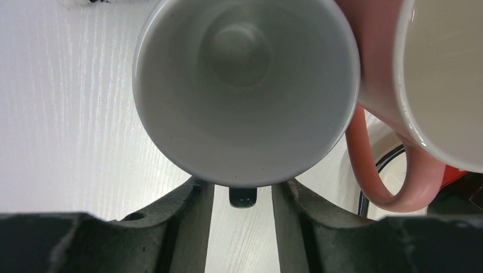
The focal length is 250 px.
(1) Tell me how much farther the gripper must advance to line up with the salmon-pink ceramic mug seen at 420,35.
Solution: Around 4.9 cm.
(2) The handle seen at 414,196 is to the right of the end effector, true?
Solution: Yes.
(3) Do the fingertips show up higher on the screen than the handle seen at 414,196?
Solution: Yes.
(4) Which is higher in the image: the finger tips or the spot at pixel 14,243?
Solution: The finger tips.
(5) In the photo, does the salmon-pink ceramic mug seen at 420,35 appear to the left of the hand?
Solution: No.
